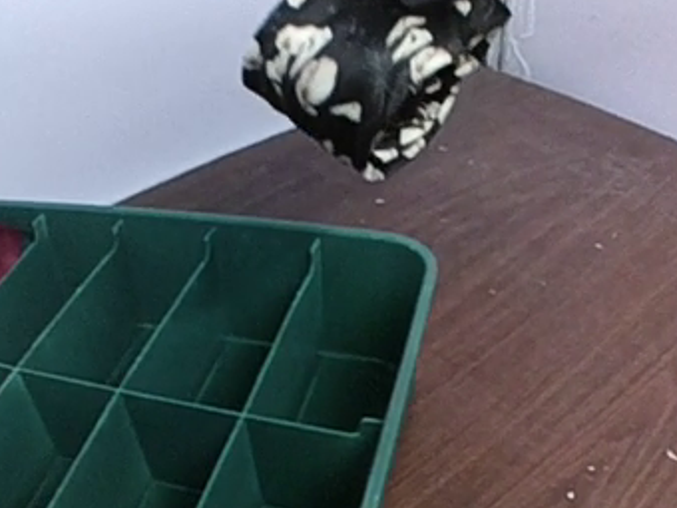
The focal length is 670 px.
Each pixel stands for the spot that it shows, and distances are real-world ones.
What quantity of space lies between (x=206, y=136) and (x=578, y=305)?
0.37 meters

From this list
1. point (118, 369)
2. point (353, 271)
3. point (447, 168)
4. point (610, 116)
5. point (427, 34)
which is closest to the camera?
point (427, 34)

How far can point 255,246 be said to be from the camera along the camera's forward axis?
0.36 meters

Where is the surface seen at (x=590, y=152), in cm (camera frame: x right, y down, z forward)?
(23.9, -10.3, 61.0)

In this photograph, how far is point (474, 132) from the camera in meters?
0.64

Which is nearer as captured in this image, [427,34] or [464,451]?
[427,34]

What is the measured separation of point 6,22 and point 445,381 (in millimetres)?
412

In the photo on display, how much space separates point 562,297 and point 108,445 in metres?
0.30

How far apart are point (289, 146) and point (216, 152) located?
0.07 metres

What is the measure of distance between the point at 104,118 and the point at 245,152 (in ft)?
0.45

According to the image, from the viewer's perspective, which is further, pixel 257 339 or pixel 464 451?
pixel 257 339

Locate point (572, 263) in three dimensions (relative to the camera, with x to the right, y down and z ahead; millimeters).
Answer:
(167, 4, 460)

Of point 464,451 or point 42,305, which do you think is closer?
point 464,451

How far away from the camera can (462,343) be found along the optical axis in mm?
394

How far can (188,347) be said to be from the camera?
344 mm

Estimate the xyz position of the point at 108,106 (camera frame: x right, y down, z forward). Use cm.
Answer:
(-19.4, -12.9, 54.2)

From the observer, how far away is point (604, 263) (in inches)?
18.07

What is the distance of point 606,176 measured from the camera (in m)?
0.57

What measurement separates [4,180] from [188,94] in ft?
0.59

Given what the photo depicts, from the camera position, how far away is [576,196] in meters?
0.54

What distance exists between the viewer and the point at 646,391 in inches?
13.99

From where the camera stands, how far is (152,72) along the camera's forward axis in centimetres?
55.7

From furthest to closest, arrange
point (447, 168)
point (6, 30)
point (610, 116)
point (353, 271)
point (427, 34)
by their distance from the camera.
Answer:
1. point (610, 116)
2. point (447, 168)
3. point (6, 30)
4. point (353, 271)
5. point (427, 34)
